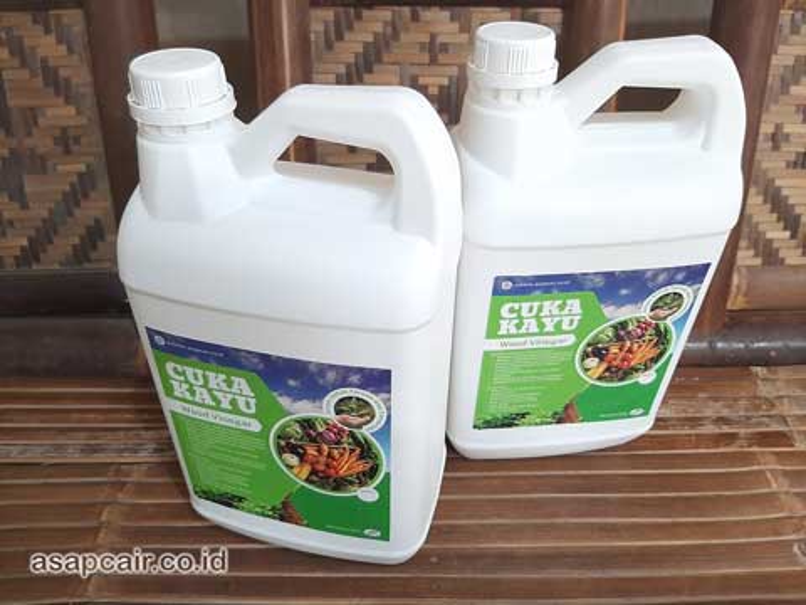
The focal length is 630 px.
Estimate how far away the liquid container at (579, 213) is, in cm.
46.9
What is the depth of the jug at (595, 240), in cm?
46.9
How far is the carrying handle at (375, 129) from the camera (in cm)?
32.7
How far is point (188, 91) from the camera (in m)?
0.312
